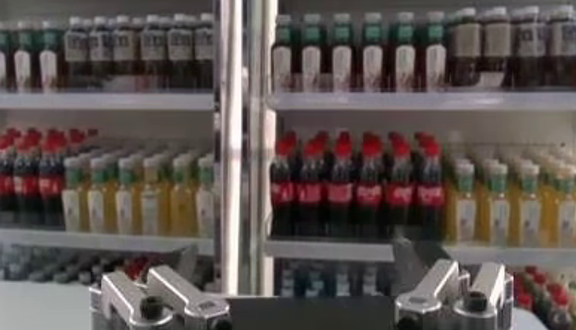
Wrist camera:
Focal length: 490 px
please estimate depth for the spot at pixel (x=58, y=113)
(Unit: feet) Leave out the unit.
5.3
please estimate depth for the spot at pixel (x=26, y=89)
(Unit: feet) Leave out the unit.
4.3
please estimate depth for the spot at pixel (x=110, y=134)
(Unit: feet) Leave out the unit.
5.3
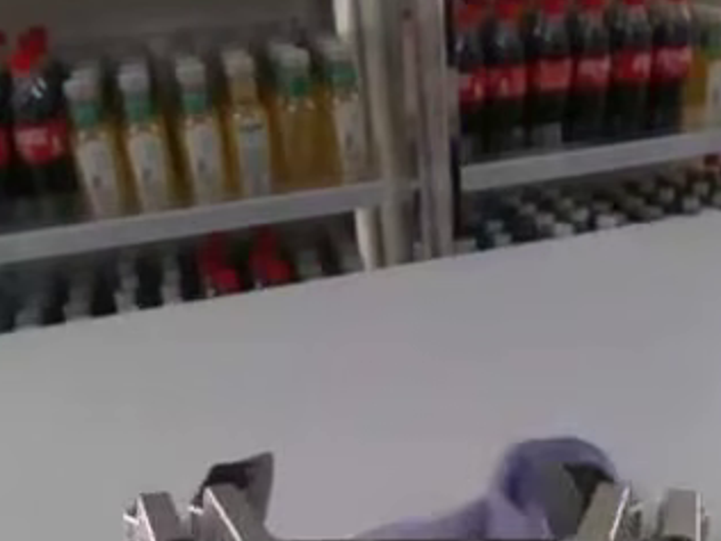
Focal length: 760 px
please estimate depth for the spot at pixel (x=475, y=85)
(Unit: feet) Leave out the unit.
3.7
please estimate depth for the spot at pixel (x=320, y=44)
(Unit: feet) Leave out the unit.
3.7
please estimate depth for the spot at pixel (x=233, y=33)
(Unit: feet) Leave out the unit.
4.2
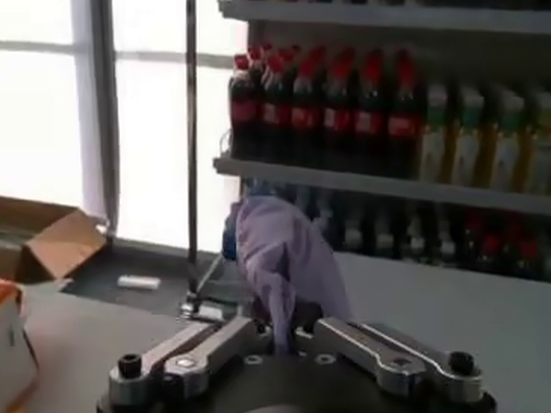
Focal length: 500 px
please estimate depth for the spot at pixel (x=50, y=200)
(Unit: feet) Leave out the unit.
6.9
please estimate depth for the spot at pixel (x=504, y=310)
(Unit: feet) Leave out the unit.
1.8
please estimate depth for the spot at pixel (x=294, y=5)
(Unit: feet) Leave out the unit.
3.4
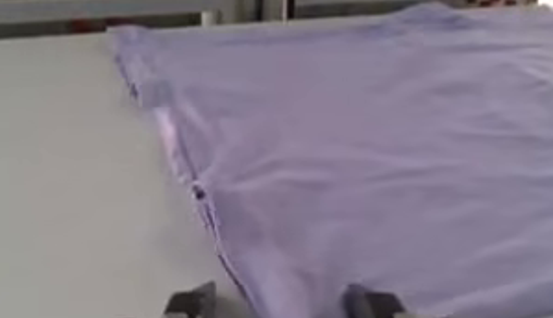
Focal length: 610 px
please estimate depth for the spot at pixel (x=552, y=252)
(Unit: feet) Leave out the unit.
0.9
please estimate depth for the spot at pixel (x=552, y=307)
(Unit: feet) Leave out the unit.
0.8
please estimate depth for the spot at pixel (x=298, y=222)
(Unit: feet) Leave out the unit.
0.9
